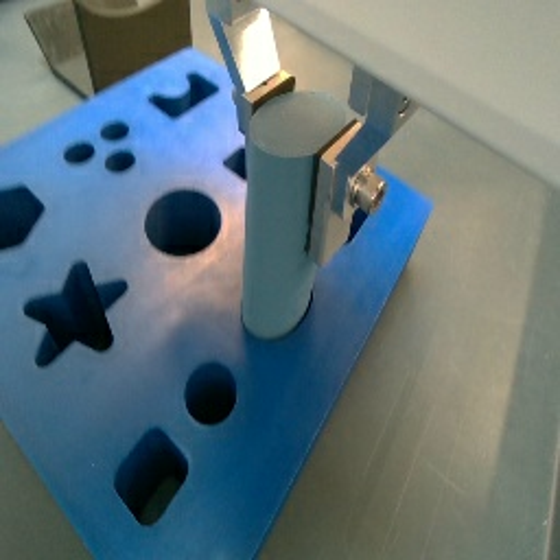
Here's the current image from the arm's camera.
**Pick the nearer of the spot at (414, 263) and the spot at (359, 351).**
the spot at (359, 351)

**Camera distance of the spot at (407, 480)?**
188 millimetres

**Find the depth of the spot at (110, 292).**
172 millimetres

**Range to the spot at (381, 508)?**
179 millimetres

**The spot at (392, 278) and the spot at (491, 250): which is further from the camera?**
the spot at (491, 250)

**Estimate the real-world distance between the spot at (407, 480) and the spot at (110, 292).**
176 millimetres

